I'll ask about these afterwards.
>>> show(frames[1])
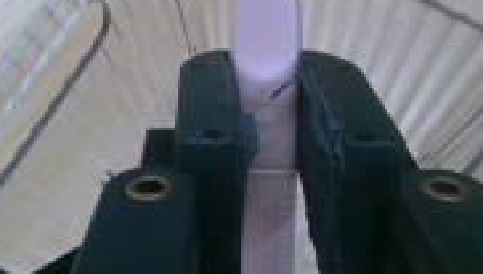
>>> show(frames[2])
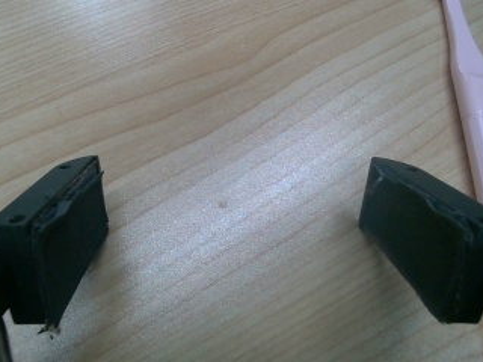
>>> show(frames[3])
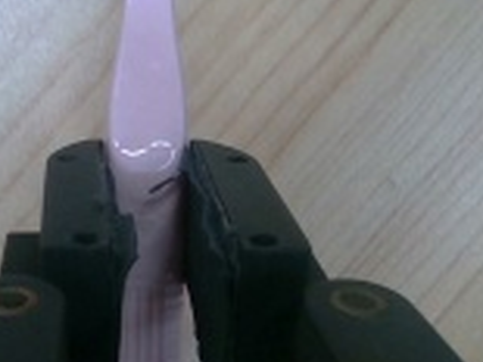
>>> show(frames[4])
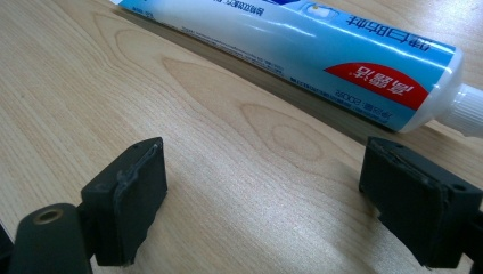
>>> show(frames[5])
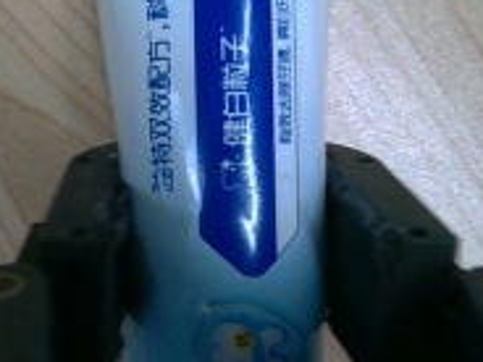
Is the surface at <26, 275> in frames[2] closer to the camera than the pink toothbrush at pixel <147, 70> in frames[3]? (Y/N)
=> Y
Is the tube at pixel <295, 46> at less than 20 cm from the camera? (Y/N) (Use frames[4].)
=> Y
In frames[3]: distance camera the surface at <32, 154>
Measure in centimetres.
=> 12.9 cm
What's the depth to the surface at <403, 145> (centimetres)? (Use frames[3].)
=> 15.0 cm
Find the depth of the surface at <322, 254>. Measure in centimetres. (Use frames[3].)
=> 14.6 cm
